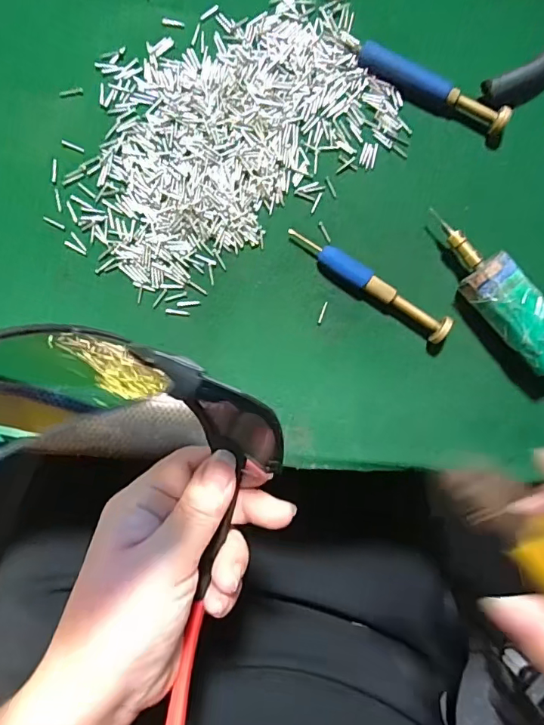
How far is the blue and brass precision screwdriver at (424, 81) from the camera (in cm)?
26.5
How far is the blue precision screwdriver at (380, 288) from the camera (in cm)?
26.2
